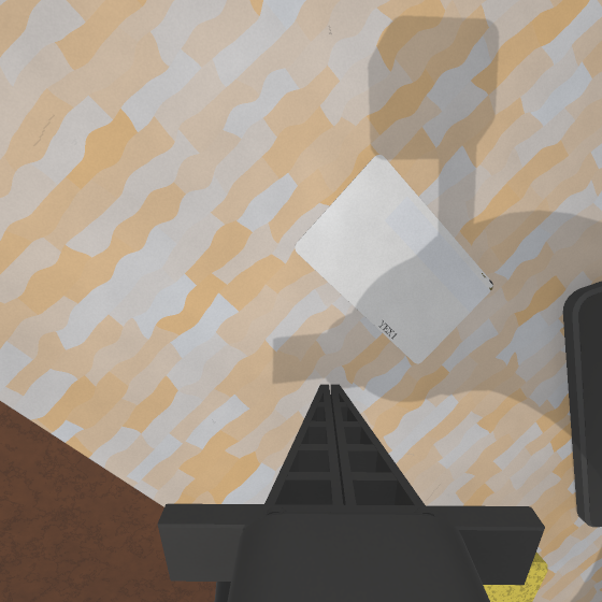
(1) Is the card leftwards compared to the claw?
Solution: No.
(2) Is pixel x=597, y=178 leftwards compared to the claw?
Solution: No.
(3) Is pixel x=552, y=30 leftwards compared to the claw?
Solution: No.
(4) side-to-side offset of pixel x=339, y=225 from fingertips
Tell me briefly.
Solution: 0.004 m to the right, more or less.
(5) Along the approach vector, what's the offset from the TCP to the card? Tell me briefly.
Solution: 0.027 m from the fingertips.
